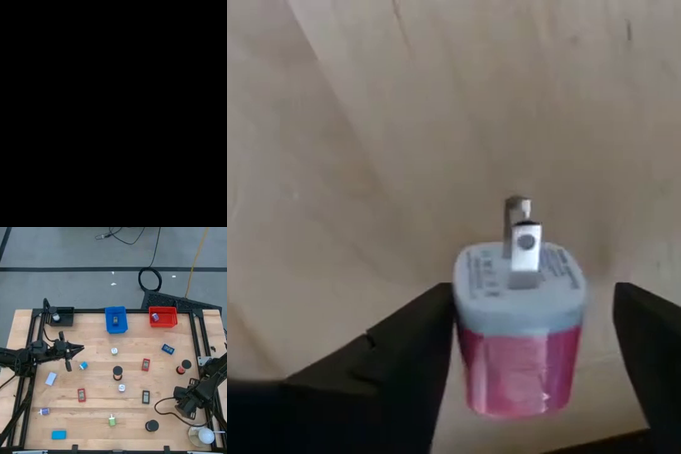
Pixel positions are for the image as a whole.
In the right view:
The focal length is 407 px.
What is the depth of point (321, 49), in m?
0.090
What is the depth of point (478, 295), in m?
0.093
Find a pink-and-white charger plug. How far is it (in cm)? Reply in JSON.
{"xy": [520, 331], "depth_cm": 9.1}
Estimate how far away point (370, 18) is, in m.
0.088
